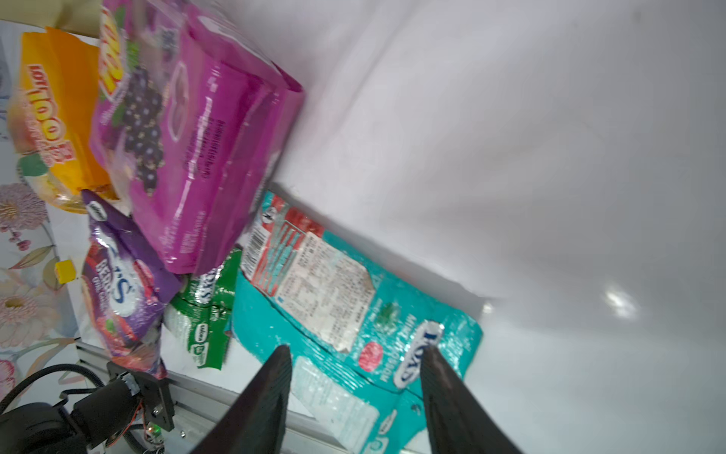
Q: Gripper-to-purple packet seen at (193, 123) alignment offset, please. No need to be exact.
A: 8 cm left and 7 cm up, roughly.
Q: What's the horizontal offset of the orange-yellow packet seen at (56, 93) from the tool tip in this view? No need to be exact.
A: Something like 25 cm left.
Q: hmm, the purple-red packet seen at (129, 287)... left of my hand or right?
A: That's left.
Q: Robot, how far up or down in your own frame do you need to shift to line up with the orange-yellow packet seen at (56, 93)? No need to be exact.
A: Go 8 cm up.
Q: How far do I shift left or right to line up with the green packet seen at (197, 313)? No need to be exact.
A: Something like 14 cm left.
